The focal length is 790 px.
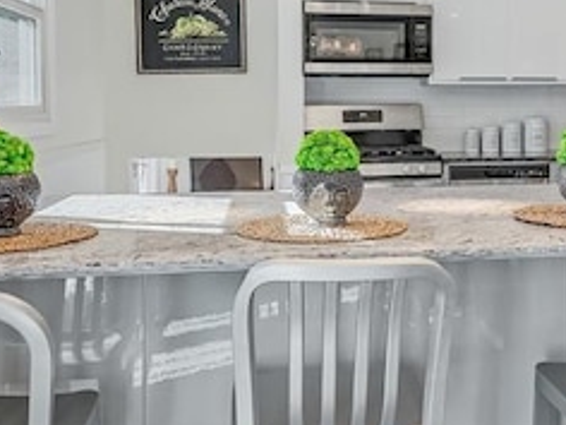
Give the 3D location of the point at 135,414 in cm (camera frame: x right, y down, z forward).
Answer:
(-29, 40, 178)

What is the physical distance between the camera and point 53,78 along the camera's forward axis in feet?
12.8

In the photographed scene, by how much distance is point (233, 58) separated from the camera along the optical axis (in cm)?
487

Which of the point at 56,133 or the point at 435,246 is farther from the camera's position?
the point at 56,133

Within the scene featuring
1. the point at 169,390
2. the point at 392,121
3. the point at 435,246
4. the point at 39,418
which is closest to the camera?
the point at 39,418

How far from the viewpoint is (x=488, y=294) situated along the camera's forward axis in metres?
1.81

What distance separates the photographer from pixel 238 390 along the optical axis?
4.49ft

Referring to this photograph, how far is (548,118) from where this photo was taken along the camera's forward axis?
501 cm

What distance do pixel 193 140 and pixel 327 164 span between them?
134 inches

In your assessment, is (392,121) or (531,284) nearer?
(531,284)

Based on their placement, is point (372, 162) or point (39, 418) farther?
point (372, 162)

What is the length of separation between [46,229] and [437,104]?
11.9 ft

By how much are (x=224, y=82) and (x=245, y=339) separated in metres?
3.74

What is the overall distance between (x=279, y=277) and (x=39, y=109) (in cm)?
280

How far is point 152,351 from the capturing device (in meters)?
1.76

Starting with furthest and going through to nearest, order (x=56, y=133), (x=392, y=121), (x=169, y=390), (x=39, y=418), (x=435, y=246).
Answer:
1. (x=392, y=121)
2. (x=56, y=133)
3. (x=169, y=390)
4. (x=435, y=246)
5. (x=39, y=418)

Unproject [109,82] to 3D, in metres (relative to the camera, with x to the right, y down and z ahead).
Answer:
(-1.02, -0.80, 4.90)

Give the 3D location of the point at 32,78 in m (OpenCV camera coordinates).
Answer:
(-1.15, -0.65, 3.87)

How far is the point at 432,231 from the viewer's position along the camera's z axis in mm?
1646

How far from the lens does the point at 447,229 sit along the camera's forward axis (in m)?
1.67

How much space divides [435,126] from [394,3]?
909 millimetres

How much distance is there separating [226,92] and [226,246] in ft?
11.5

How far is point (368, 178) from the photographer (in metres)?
4.36
